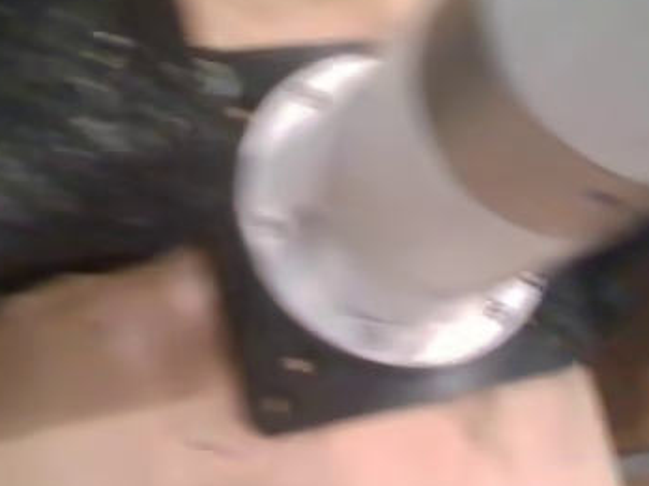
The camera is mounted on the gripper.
(1) I need to know: is the spot at pixel (582, 103) over 12 cm from the camera?
Solution: yes
(2) Tell me the distance from the viewpoint to the spot at pixel (129, 58). (in cm) A rough figure will do.
Solution: 31 cm
(3) How far is the spot at pixel (115, 114) from me, looking through this camera, in cm? A rough figure will do.
Solution: 30 cm
(4) Which of the spot at pixel (474, 240) and the spot at pixel (550, 126) is at the greater distance from the camera?
Solution: the spot at pixel (474, 240)
(5) Is the spot at pixel (315, 333) less than 75 cm out from the lens?
Solution: yes
(6) What is the depth value of the spot at pixel (133, 300), in cm? A rough figure will do.
Solution: 39 cm
(7) Measure how far the spot at pixel (115, 114) and the spot at pixel (550, 126) are from each other. (in cm) A rough figure will do.
Solution: 11 cm
(8) Estimate the distance that separates the spot at pixel (474, 240) and the spot at pixel (315, 333). (in cm) A rough figure will do.
Solution: 9 cm
